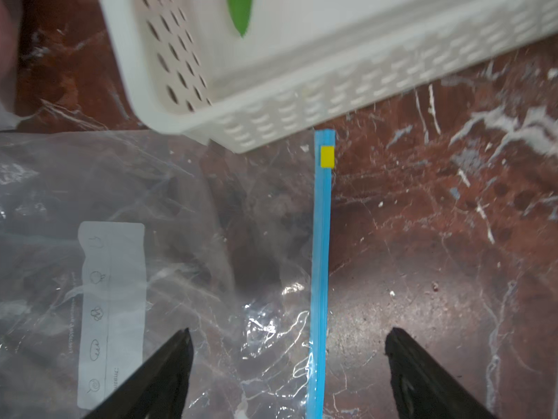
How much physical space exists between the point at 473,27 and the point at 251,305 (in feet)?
0.623

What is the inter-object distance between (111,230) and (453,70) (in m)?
0.271

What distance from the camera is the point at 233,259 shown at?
176 mm

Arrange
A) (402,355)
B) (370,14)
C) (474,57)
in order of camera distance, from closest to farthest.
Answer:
(402,355) → (474,57) → (370,14)

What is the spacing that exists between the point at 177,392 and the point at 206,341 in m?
0.098

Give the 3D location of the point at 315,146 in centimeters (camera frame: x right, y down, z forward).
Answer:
(2.6, -4.2, 16.7)

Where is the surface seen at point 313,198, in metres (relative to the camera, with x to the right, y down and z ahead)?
(0.025, -0.008, 0.168)

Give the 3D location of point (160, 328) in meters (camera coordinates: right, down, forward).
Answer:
(-0.090, 0.085, 0.183)

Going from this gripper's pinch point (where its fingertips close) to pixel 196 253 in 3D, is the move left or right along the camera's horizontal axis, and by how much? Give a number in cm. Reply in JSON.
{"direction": "left", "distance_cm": 6.6}

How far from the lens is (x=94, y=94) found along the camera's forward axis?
0.625 ft

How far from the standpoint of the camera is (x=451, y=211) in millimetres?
156

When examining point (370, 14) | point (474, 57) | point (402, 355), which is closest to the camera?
point (402, 355)

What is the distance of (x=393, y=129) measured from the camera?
16.1 centimetres

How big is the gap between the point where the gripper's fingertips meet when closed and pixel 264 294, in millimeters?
79

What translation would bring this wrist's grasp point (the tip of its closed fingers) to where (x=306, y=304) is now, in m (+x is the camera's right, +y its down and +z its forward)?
(0.016, 0.014, 0.073)

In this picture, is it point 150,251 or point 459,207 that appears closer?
point 459,207

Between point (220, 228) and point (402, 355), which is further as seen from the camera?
point (220, 228)

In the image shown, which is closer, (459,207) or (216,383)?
(459,207)

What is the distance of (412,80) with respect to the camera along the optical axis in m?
0.141

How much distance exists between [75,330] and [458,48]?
12.29 inches

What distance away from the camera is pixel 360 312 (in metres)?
0.164

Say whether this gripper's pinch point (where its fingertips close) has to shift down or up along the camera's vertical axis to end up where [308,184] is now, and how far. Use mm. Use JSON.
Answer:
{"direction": "up", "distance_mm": 67}

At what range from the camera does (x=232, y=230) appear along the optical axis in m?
0.176

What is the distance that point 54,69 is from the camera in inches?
7.68

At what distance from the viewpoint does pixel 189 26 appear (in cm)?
16.3

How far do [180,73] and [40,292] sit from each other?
201 mm

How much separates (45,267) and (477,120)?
1.112 ft
